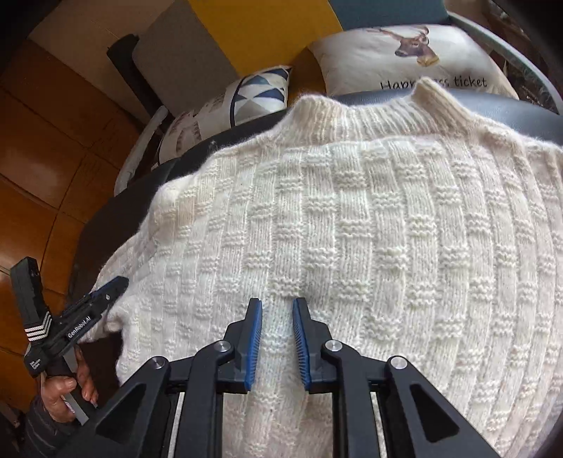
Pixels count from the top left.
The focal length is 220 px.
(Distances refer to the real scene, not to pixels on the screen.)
The spot at column 182, row 87 and the spot at column 129, row 362 are 888 mm apart.
The distance separating the spot at column 288, row 165 and the spot at column 446, row 339 is roughly 149 mm.
Of the two, the spot at column 116, row 137 and the spot at column 232, row 296, the farther is the spot at column 116, row 137.
Seen from the camera, the spot at column 188, row 159 lies at a depth of 279 mm.
The scene depth at the spot at column 288, row 165 is 151 mm.
From the lens, the spot at column 182, row 87 is about 614 mm away.
Of the spot at column 129, row 362 and the spot at column 446, row 339, the one farther from the camera is the spot at column 129, row 362.
